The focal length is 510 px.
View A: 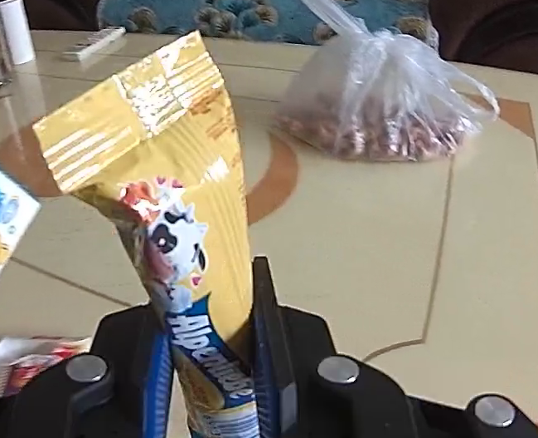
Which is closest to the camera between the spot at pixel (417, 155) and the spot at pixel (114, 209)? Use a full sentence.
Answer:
Comparing the spot at pixel (417, 155) and the spot at pixel (114, 209), the smaller distance from the camera belongs to the spot at pixel (114, 209).
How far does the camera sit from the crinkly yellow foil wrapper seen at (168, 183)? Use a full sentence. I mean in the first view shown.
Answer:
Judging by eye, the crinkly yellow foil wrapper seen at (168, 183) is 8.1cm from the camera.
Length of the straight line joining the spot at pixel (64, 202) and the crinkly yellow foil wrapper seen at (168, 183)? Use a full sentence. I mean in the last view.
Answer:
Measured point to point, the spot at pixel (64, 202) and the crinkly yellow foil wrapper seen at (168, 183) are 44.2cm apart.
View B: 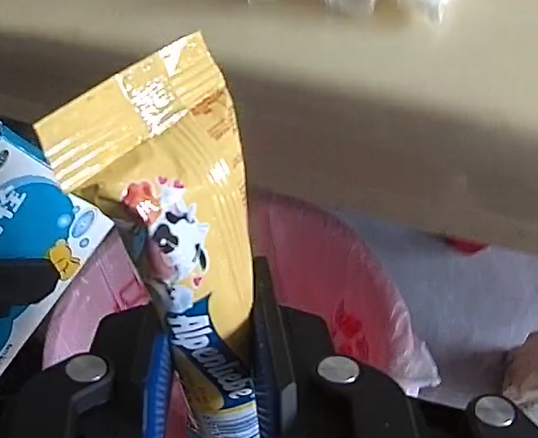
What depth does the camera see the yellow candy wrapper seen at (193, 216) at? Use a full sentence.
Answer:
Judging by eye, the yellow candy wrapper seen at (193, 216) is 8.5cm from the camera.
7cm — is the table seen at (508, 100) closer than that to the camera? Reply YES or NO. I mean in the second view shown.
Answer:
NO
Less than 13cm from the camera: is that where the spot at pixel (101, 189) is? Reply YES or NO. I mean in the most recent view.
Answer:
YES
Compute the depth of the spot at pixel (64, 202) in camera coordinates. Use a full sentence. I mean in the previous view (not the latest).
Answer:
From where the picture was taken, the spot at pixel (64, 202) is about 48.2cm away.
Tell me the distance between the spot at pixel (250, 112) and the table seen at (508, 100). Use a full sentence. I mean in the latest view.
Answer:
The distance separating the spot at pixel (250, 112) and the table seen at (508, 100) is roughly 10.7cm.
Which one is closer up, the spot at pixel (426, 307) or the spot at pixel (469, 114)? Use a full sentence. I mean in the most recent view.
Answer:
Of the two, the spot at pixel (426, 307) and the spot at pixel (469, 114), the one nearest the camera is the spot at pixel (469, 114).
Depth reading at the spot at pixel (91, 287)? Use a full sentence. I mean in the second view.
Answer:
The photo places the spot at pixel (91, 287) at a depth of 37.7cm.
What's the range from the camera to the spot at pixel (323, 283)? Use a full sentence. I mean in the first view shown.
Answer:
The camera is separated from the spot at pixel (323, 283) by 39.3cm.
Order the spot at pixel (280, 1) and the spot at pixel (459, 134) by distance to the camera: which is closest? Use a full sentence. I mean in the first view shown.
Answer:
When the spot at pixel (280, 1) and the spot at pixel (459, 134) are compared by distance to the camera, the closer is the spot at pixel (459, 134).
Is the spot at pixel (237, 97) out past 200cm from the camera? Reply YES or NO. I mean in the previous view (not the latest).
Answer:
NO
